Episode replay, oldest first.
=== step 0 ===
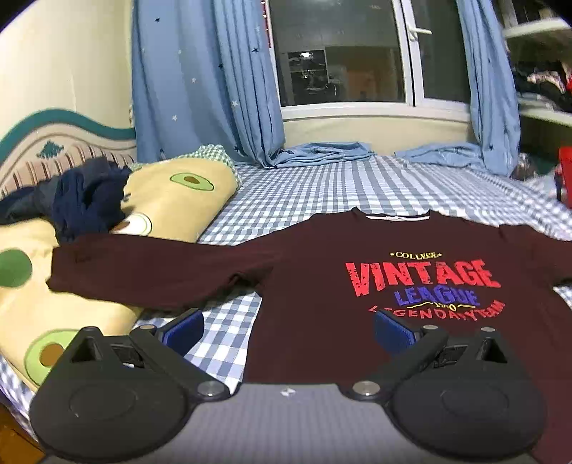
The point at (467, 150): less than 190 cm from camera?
Yes
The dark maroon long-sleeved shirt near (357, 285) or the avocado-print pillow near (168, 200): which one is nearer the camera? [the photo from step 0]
The dark maroon long-sleeved shirt
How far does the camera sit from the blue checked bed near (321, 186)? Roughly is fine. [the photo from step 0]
Approx. 94 cm
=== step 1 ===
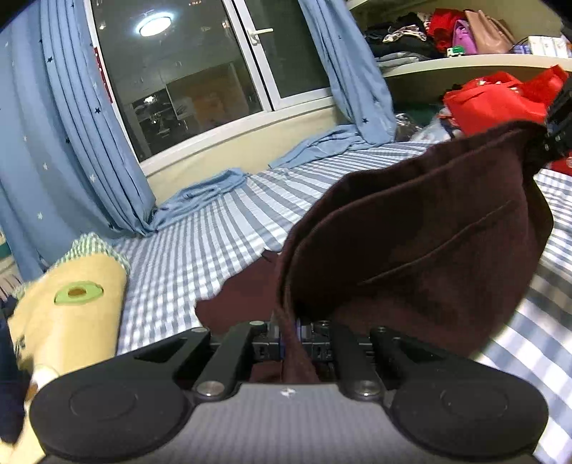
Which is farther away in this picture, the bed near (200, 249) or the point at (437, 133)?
The point at (437, 133)
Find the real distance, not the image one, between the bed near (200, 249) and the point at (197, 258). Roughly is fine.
Approx. 5 cm
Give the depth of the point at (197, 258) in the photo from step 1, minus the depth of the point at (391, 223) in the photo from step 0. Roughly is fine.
11 cm
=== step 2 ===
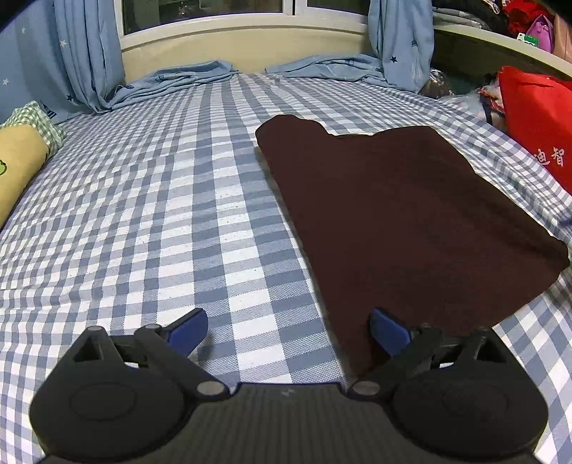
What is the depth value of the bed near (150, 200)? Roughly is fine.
Approx. 30 cm
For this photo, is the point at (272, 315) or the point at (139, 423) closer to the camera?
The point at (139, 423)
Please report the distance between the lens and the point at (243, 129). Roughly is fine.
Approx. 45 cm
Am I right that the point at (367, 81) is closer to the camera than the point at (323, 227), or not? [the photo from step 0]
No
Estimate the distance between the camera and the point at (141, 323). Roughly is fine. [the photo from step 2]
Approx. 18 cm
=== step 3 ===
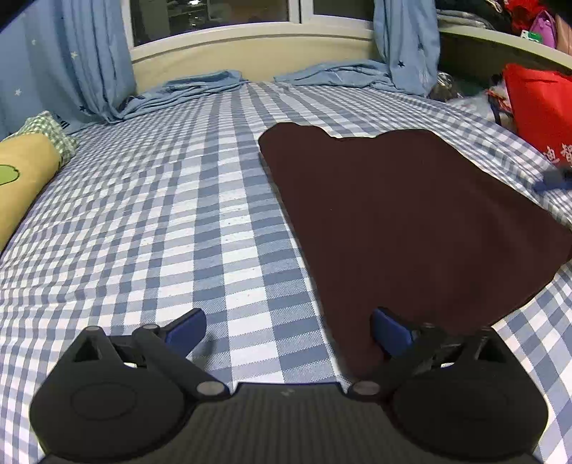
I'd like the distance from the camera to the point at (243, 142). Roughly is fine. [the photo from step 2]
Approx. 40 cm
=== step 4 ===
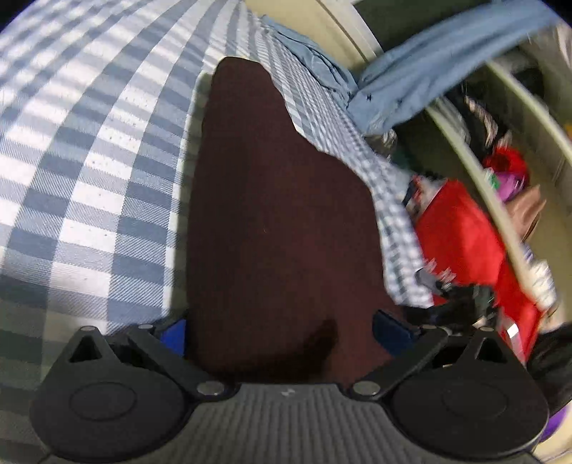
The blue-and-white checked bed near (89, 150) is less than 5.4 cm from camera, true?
No
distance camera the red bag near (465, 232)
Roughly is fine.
Approx. 61 cm
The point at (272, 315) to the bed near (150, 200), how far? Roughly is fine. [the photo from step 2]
Approx. 22 cm
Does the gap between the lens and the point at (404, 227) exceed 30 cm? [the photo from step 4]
Yes
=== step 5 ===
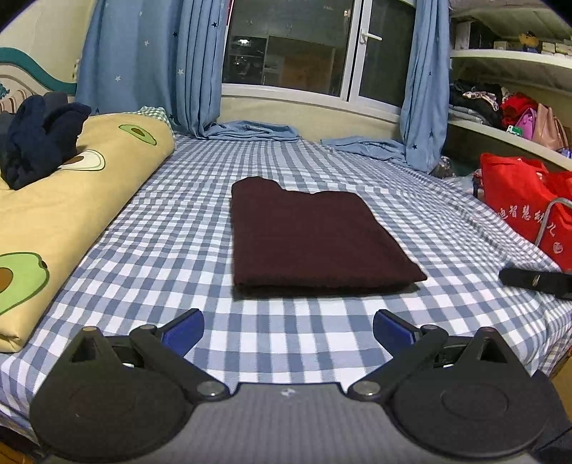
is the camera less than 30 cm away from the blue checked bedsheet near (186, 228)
No
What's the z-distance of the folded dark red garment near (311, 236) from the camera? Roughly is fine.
Approx. 40 cm
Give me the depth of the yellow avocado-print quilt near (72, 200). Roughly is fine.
Approx. 32 cm
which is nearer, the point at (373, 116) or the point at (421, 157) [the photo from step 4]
The point at (373, 116)
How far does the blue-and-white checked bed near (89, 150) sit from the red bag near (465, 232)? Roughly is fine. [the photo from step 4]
Approx. 78 cm
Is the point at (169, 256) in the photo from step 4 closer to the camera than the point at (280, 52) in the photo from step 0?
Yes
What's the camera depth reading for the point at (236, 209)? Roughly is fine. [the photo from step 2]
Approx. 28 cm
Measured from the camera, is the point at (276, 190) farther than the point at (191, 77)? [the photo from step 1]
No
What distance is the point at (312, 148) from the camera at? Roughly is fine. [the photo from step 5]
Approx. 129 cm
